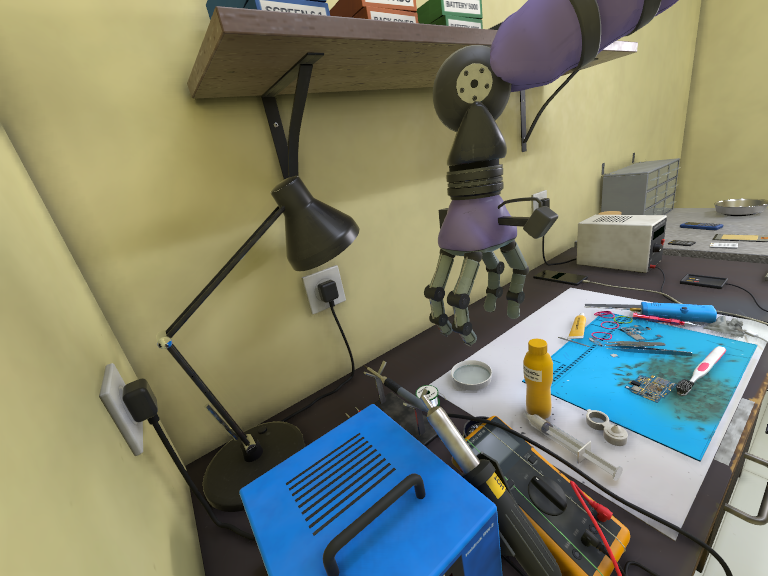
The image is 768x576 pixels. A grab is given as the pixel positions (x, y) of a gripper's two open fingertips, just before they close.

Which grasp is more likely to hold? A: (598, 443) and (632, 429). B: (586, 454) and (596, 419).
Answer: A

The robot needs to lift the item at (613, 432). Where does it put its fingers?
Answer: [[581, 413], [631, 444]]

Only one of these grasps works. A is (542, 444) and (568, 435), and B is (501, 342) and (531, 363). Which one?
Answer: A

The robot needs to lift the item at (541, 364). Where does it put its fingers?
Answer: [[519, 350], [555, 374]]

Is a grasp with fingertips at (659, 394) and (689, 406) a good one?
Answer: No

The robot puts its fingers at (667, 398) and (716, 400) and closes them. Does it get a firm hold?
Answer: No

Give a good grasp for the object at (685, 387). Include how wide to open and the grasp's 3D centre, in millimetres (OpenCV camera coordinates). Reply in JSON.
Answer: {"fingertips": [[669, 385], [698, 397]], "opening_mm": 38, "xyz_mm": [499, 172, 546]}

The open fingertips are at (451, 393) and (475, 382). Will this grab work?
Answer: Yes

